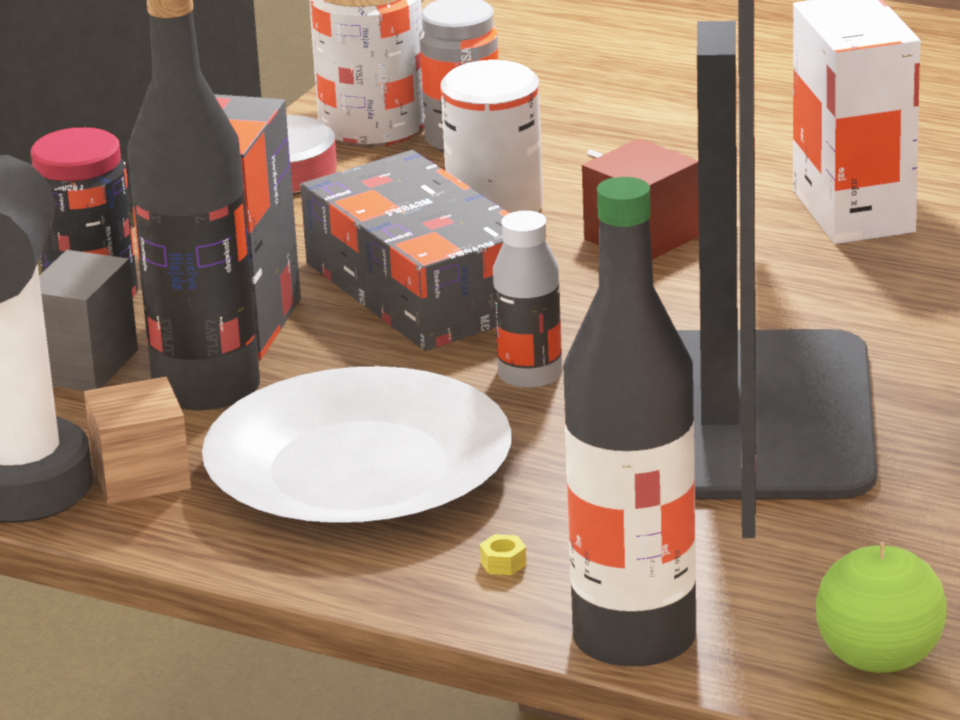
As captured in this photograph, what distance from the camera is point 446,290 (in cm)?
231.5

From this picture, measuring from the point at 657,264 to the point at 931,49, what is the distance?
1.489 ft

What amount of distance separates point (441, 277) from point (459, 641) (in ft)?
1.267

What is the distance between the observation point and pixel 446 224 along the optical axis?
92.62 inches

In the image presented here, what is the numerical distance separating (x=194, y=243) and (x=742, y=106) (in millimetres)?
524

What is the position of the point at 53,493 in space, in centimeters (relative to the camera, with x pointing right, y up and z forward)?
(-27.9, -8.7, 213.8)

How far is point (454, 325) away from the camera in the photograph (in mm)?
2331

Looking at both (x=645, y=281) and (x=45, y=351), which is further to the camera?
(x=45, y=351)

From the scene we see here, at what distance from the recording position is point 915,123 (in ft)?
7.921

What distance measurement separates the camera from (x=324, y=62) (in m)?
2.609

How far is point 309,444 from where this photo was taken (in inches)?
86.99

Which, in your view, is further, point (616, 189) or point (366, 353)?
point (366, 353)

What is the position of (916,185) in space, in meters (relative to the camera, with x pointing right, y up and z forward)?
(0.326, 0.130, 2.439)

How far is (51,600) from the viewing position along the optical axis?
3.656 m

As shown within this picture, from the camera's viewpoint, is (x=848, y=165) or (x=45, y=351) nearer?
(x=45, y=351)

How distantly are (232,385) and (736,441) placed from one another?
355 mm

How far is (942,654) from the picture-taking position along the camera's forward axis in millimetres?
1963
